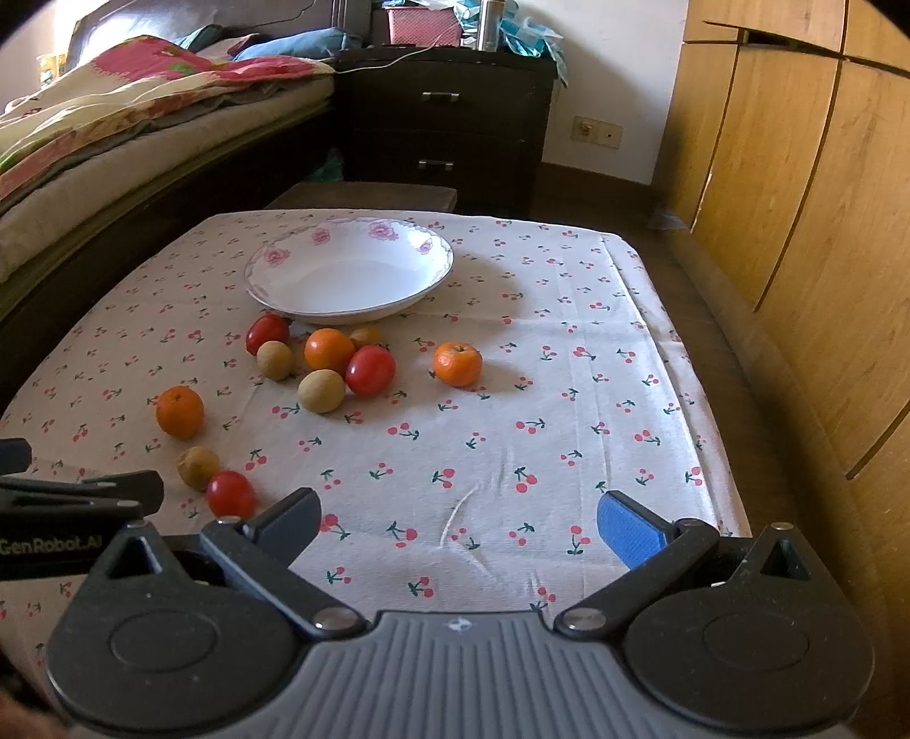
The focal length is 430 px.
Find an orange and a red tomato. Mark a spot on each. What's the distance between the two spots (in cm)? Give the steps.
Orange: at (456, 362), depth ≈ 27.8 cm
Red tomato: at (371, 370), depth ≈ 26.6 cm
Offset in the image plane ≈ 5.5 cm
Depth offset = 27.8 − 26.6 = 1.2 cm
Total distance = √(offset in the image plane² + depth offset²) = √(5.5² + 1.2²) = 5.6 cm
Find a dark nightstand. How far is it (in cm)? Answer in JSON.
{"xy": [459, 119], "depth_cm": 92.9}
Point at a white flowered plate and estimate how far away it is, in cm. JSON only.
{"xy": [339, 270], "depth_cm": 38.1}
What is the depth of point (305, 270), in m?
0.375
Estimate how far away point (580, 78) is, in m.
1.096
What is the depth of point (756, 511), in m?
0.534
